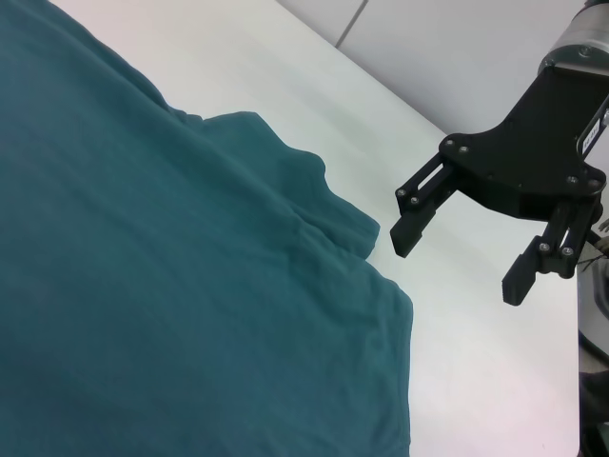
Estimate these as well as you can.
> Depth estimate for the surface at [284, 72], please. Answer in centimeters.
63.7 centimeters
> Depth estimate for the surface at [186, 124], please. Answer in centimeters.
46.9 centimeters
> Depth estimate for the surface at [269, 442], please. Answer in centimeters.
32.3 centimeters
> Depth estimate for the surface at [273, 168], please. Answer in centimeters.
49.1 centimeters
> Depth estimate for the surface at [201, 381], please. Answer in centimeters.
32.7 centimeters
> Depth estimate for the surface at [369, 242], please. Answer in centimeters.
48.7 centimeters
